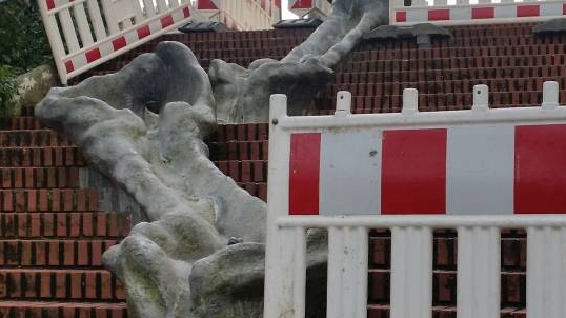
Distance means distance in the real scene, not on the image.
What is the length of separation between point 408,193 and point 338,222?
273mm

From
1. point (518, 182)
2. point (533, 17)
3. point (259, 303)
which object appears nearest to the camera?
point (518, 182)

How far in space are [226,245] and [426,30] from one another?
7.89 meters

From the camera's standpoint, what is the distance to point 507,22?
12394 millimetres

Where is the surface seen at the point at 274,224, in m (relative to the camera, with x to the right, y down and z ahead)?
(-0.03, 0.24, 4.02)

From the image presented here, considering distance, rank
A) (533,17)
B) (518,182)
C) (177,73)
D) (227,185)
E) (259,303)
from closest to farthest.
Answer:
(518,182)
(259,303)
(227,185)
(177,73)
(533,17)

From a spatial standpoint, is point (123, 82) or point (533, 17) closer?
point (123, 82)

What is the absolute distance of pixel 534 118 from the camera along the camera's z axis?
11.9 ft

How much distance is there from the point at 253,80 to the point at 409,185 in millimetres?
5062

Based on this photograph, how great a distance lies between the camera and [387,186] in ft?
12.6

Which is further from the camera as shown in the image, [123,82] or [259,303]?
[123,82]

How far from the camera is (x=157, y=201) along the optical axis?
20.1 feet

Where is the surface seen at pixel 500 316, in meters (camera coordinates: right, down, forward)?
(0.77, 0.56, 3.92)

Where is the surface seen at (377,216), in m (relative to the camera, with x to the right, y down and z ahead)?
(0.33, 0.20, 3.85)

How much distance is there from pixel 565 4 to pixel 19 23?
6886 millimetres

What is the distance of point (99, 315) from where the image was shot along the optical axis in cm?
526

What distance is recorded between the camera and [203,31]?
14.1m

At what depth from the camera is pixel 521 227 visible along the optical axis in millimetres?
3637

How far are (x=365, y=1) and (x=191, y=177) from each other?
21.6 feet

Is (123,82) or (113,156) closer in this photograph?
(113,156)

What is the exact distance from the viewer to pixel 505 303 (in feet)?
15.6

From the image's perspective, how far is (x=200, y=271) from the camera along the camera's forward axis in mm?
4259

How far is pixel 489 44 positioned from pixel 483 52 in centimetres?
37
